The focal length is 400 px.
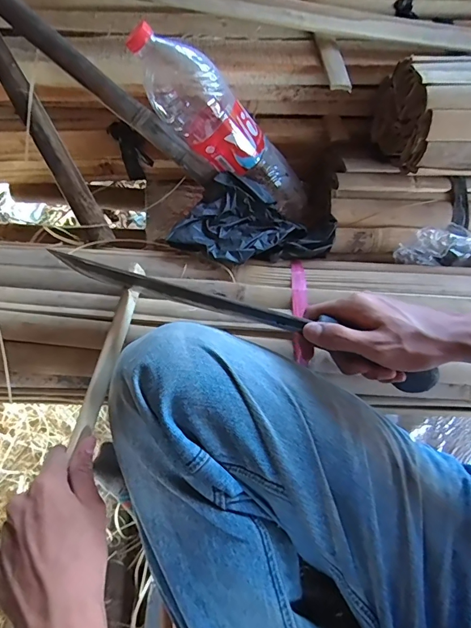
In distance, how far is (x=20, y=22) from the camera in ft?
1.491

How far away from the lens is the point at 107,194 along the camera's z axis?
0.646 meters

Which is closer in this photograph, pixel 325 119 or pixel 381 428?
pixel 381 428

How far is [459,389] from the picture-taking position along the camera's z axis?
47.3 cm

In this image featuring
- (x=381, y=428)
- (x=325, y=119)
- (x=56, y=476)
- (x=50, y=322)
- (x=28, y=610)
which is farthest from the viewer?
(x=325, y=119)

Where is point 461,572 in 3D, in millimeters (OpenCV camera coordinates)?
(199, 228, 357)

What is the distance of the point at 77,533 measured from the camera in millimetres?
318

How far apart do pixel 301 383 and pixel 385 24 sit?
1.564 ft

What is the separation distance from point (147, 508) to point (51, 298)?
24.7 centimetres

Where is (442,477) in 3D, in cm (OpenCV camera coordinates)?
(20.6, 16.2, 40.0)

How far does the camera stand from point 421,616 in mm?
350

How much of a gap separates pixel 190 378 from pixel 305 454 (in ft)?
0.407

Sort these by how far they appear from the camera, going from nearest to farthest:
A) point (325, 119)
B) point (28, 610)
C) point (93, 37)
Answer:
point (28, 610) < point (93, 37) < point (325, 119)

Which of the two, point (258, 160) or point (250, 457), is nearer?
point (250, 457)

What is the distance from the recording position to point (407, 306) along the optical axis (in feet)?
1.194

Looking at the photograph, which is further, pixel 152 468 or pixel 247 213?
pixel 247 213

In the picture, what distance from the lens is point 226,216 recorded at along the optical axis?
0.518 metres

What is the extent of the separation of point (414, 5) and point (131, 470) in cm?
72.5

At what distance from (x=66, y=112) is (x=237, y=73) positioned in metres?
0.238

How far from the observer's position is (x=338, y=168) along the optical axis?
558 mm

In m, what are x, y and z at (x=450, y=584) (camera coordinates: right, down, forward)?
(0.188, 0.237, 0.355)

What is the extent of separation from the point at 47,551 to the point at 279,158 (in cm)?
50.3

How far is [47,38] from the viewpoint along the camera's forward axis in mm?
459
